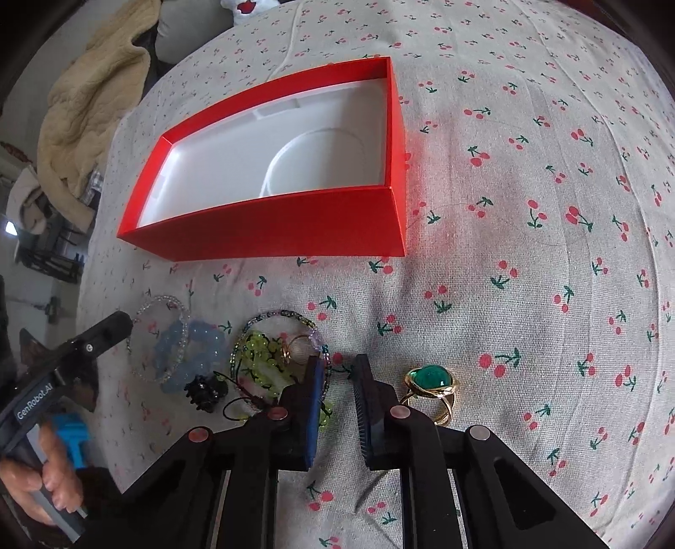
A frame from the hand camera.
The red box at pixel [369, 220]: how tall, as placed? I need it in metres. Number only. 0.053
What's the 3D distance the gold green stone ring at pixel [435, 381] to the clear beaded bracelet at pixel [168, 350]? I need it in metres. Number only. 0.176
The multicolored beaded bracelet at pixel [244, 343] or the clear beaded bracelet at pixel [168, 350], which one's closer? multicolored beaded bracelet
